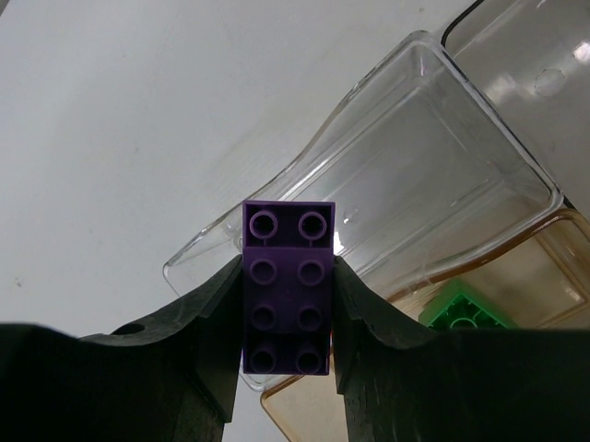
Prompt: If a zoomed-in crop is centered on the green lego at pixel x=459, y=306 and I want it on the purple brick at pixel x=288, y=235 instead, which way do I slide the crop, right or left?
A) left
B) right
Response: A

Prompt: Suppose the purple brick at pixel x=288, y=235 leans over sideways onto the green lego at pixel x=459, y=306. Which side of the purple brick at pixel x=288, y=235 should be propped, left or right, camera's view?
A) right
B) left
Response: A

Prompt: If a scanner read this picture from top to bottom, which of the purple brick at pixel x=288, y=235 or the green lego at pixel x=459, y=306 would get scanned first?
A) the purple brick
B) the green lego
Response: A

